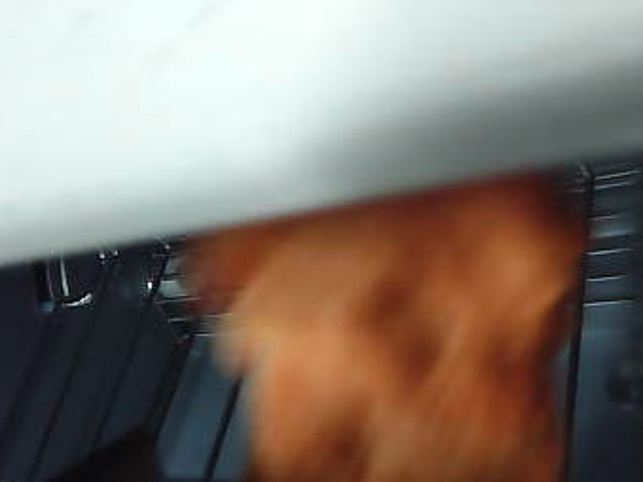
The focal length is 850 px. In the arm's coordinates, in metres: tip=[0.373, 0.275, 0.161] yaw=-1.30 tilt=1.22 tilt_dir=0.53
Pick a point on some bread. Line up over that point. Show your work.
Bread: at (401, 363)
Where the gripper would land: (405, 453)
Offset right in the image: about 0.017 m
Offset up in the image: about -0.008 m, after correcting for the viewing angle (in raw pixels, the point is above the landing spot)
Image right, in the arm's axes = (cos(yaw), sin(yaw)) = (cos(-1.30), sin(-1.30)) = (0.267, -0.964)
Image up, in the arm's axes = (-sin(yaw), cos(yaw)) = (0.964, 0.267)
Move = offset right * image right + offset up * image up = 0.017 * (0.267, -0.964) + (-0.008) * (0.964, 0.267) = (-0.003, -0.019) m
Goal = tip + move = (0.373, 0.275) + (-0.003, -0.019) = (0.370, 0.256) m
Length of the move = sqrt((-0.003)^2 + (-0.019)^2) = 0.019 m
Lined up before moving (within 0.02 m)? 0.019 < 0.02, so yes
